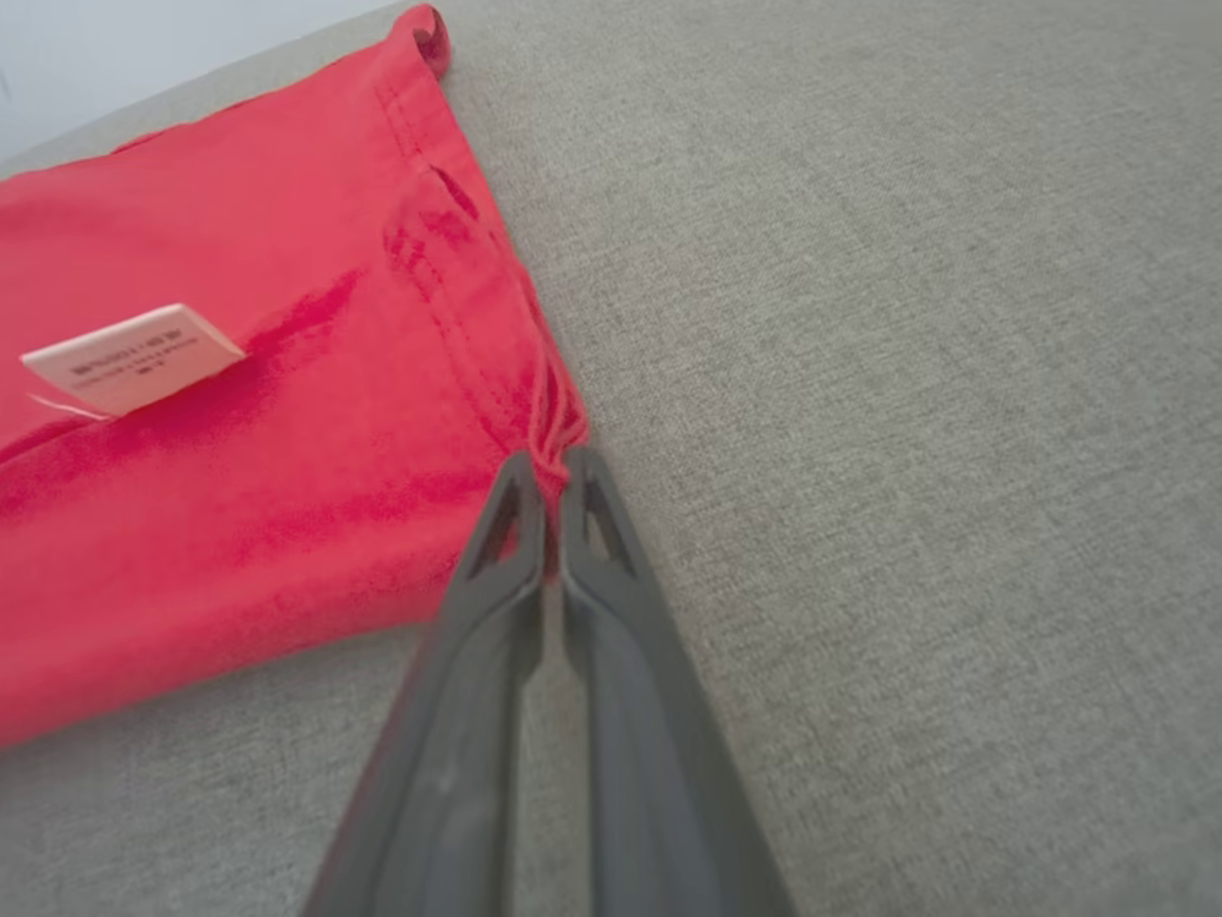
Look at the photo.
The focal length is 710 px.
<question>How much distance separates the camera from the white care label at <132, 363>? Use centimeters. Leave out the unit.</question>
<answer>13.9</answer>
